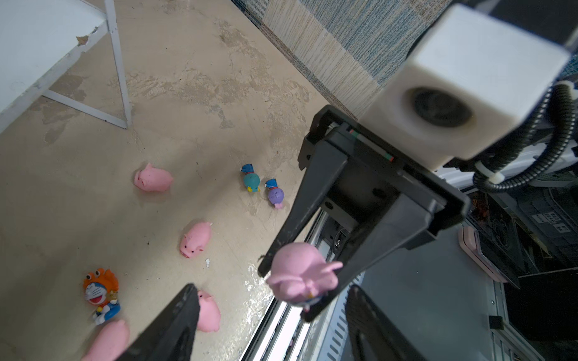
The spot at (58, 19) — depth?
The spot at (58, 19) sits about 16.2 cm away.

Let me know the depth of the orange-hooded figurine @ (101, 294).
Looks like 21.4 cm.

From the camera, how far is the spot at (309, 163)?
12.8 cm from the camera.

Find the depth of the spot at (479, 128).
The depth is 7.2 cm.

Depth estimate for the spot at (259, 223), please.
About 36.4 cm from the camera.

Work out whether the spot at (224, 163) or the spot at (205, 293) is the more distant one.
The spot at (224, 163) is the more distant one.

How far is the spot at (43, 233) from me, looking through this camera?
It's about 22.4 cm away.

